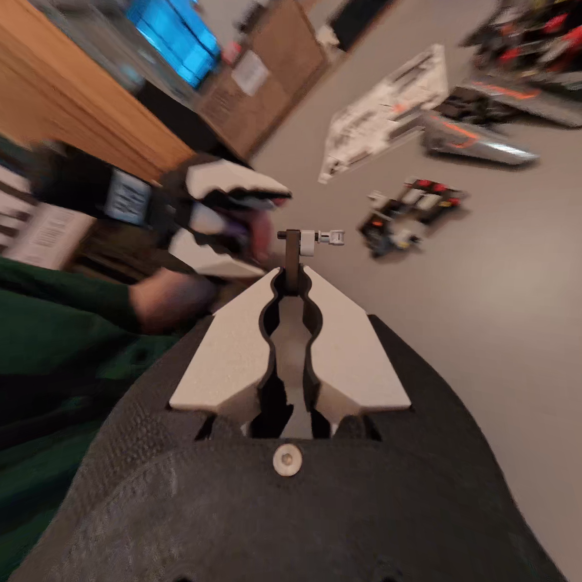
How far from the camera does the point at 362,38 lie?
19.38 inches

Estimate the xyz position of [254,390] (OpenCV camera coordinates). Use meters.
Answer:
(-0.010, 0.028, 0.068)

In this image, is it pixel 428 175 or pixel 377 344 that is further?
pixel 428 175

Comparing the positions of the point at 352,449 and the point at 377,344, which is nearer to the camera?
the point at 352,449

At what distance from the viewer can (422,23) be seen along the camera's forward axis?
35.9cm

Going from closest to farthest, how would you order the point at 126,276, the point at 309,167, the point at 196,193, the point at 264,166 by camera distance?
the point at 196,193, the point at 309,167, the point at 264,166, the point at 126,276

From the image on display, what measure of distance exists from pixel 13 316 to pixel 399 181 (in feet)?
1.29

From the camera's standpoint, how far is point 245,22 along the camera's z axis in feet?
1.62

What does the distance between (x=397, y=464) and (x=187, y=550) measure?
0.04 meters

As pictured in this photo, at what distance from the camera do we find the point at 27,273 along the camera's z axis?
0.29 meters

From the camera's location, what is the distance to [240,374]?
7.1 centimetres

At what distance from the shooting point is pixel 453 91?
21.7 cm

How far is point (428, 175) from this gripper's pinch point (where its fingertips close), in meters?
0.17

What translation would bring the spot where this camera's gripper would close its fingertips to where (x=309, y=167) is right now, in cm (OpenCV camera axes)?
(2.9, -17.9, 23.0)

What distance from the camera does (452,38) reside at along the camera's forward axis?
0.29 m

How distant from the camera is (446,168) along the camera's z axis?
21.2 cm

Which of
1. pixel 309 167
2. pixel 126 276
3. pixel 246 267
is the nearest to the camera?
pixel 246 267

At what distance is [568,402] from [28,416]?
0.35m

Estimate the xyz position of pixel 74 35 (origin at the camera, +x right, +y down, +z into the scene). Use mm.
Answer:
(-2611, -3083, 2948)

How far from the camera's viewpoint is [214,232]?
0.23 m

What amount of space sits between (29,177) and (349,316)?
0.752 ft

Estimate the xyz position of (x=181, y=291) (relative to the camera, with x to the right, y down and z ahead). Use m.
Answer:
(-0.171, 0.001, 0.380)

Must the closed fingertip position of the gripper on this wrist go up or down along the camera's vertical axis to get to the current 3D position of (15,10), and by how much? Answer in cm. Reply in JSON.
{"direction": "up", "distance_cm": 46.0}

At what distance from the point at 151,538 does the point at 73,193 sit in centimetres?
22.6

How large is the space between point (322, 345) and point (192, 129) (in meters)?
1.30

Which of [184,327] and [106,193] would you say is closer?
[106,193]

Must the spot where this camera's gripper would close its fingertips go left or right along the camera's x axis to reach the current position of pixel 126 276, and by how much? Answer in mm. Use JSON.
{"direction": "left", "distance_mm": 419}
